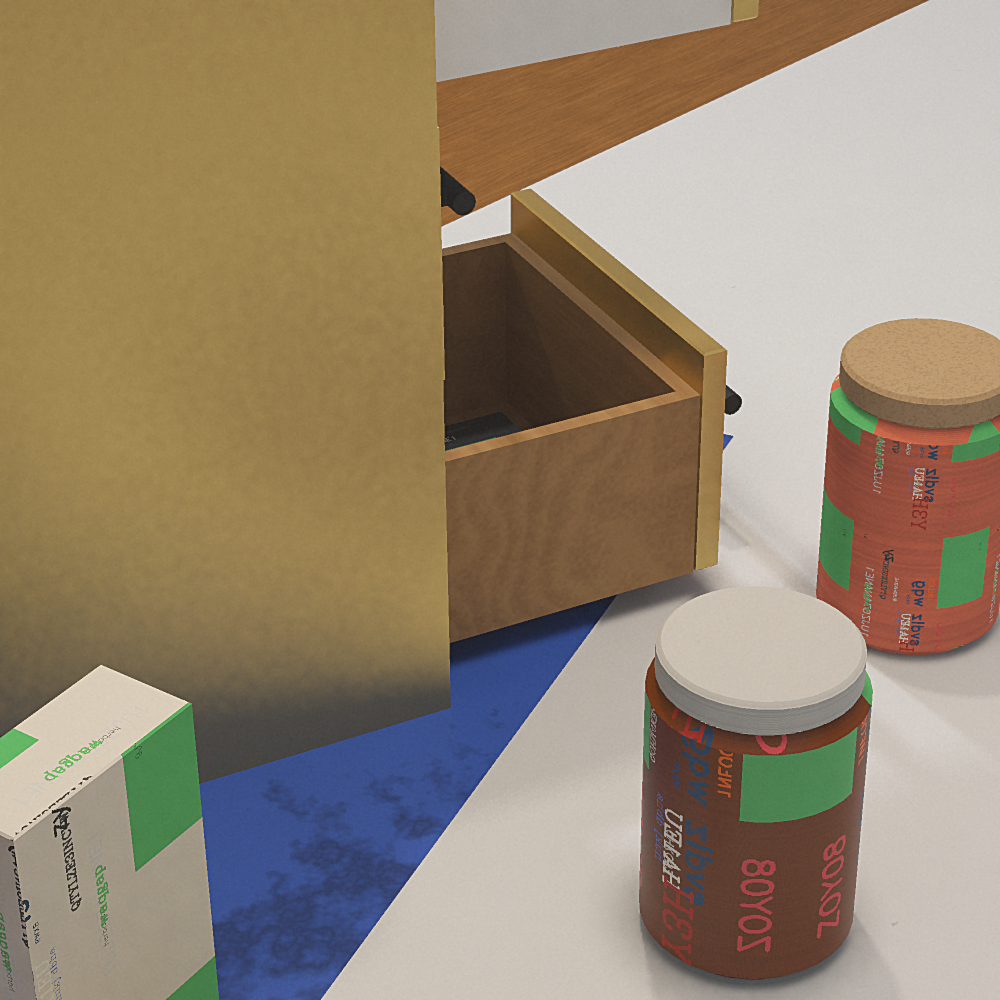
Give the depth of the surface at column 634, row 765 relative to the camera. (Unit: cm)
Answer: About 106.8 cm.
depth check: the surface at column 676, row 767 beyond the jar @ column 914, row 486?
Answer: no
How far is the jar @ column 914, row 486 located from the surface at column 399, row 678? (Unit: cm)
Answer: It comes to 24.0 cm.
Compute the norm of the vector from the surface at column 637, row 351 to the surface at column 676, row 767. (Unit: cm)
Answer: Roughly 29.3 cm in a straight line.
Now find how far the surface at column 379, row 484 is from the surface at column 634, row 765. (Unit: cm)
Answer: approx 16.7 cm
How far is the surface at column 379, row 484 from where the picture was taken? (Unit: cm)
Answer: 102.6 cm, roughly.
